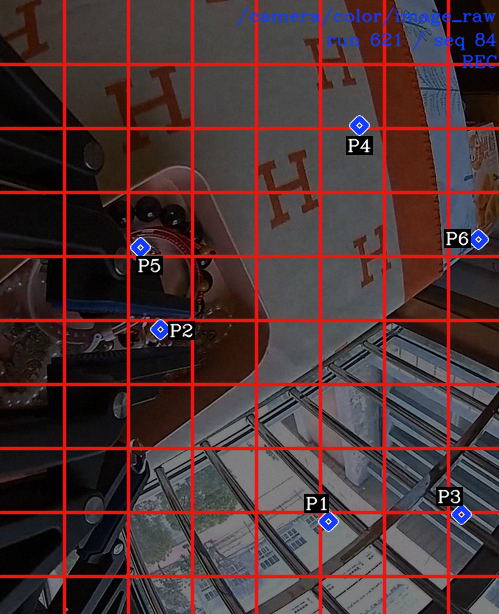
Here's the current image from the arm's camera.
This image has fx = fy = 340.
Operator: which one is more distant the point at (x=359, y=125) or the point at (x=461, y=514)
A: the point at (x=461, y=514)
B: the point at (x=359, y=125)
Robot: A: the point at (x=461, y=514)
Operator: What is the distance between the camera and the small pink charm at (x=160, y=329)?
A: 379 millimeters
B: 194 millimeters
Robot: B: 194 millimeters
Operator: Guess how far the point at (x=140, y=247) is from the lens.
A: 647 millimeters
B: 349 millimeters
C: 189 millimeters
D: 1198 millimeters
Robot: C: 189 millimeters
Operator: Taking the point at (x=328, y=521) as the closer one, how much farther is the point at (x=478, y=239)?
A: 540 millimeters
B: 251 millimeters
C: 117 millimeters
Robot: C: 117 millimeters
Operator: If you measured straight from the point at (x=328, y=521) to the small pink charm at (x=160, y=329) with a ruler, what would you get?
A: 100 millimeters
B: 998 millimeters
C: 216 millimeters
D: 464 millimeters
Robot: D: 464 millimeters
